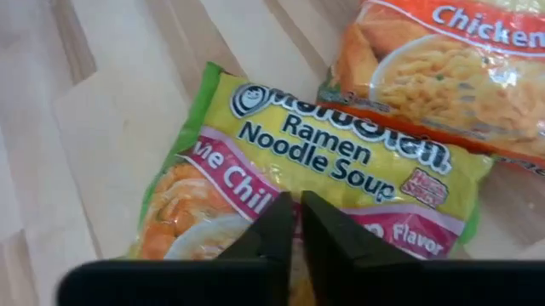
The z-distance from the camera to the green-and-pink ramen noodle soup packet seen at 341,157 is 10.8 centimetres.
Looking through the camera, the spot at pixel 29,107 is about 20.9 centimetres away.
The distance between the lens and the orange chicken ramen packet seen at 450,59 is 11.5 centimetres.
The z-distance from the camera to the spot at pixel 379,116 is 12.8 centimetres.
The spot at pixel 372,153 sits 10.7 centimetres from the camera.
